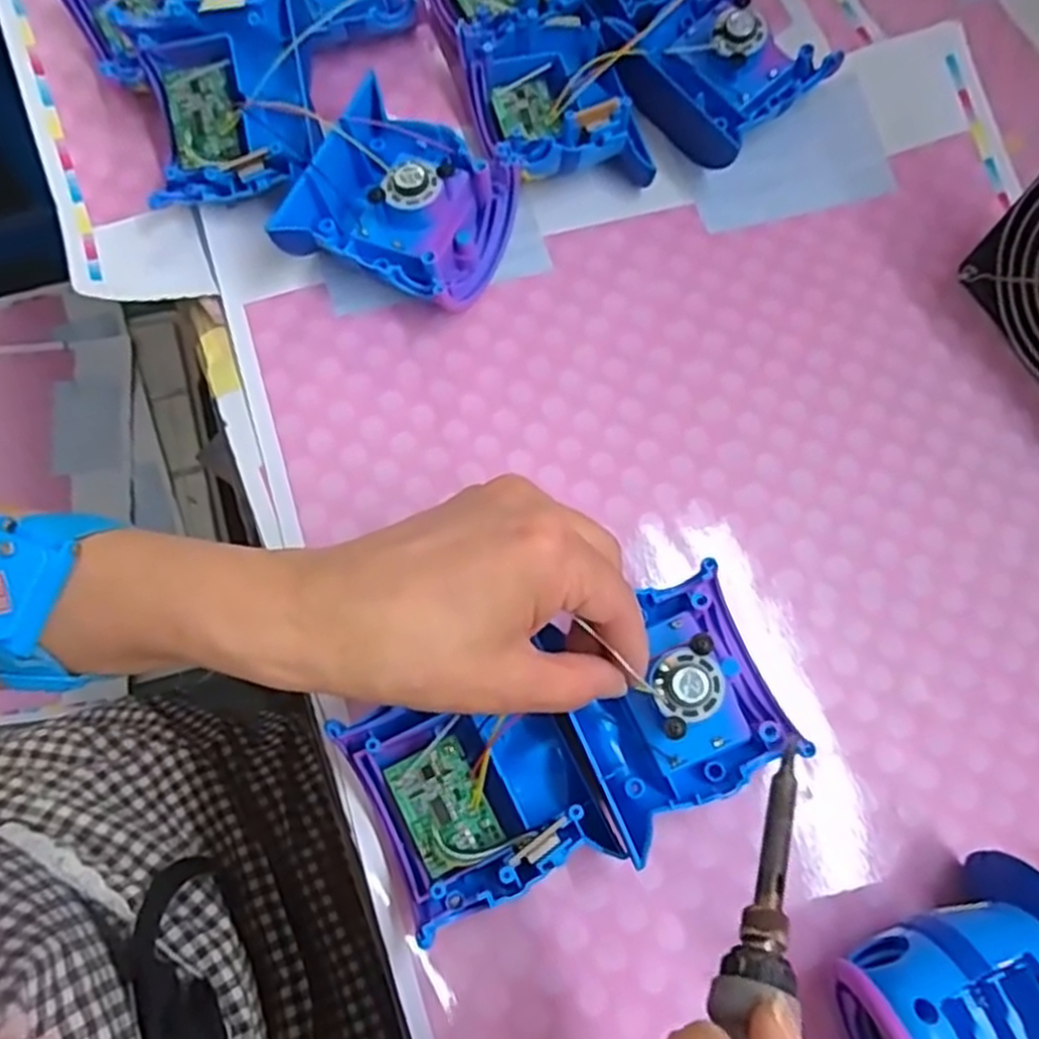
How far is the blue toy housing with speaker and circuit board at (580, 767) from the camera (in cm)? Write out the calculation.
Endpoints: (388, 839), (763, 676)
Real size ≈ 15.4 cm
Size in the image = √((763 − 388)² + (839 − 676)²) = 409 px
Focal length ≈ 800 px
Distance from the camera = focal length × real size / size in the image = 800 × 15.4 / 409 = 30.1 cm
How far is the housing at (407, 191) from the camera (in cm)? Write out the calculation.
Endpoints: (314, 153), (495, 270)
Real size ≈ 10.0 cm
Size in the image = √((495 − 314)² + (270 − 153)²) = 216 px
Distance from the camera = focal length × real size / size in the image = 800 × 10.0 / 216 = 37.0 cm
